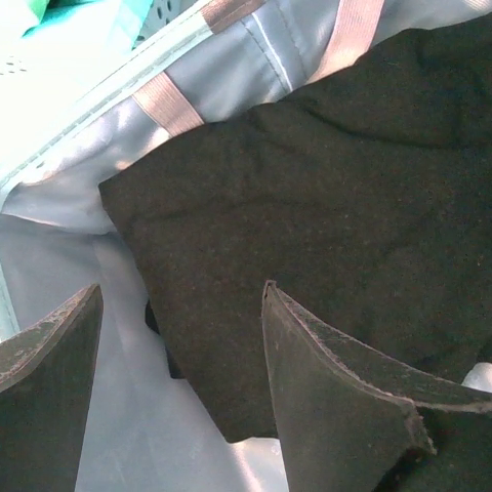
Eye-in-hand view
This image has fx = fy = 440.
If something struck the black garment at (404, 192) on its right as seen in the photo, would the black garment at (404, 192) move toward the edge or the middle of the frame?
Answer:
The middle.
For someone standing in front of the camera and facing it, is the black garment at (404, 192) to their left or right?
Answer:
Left.
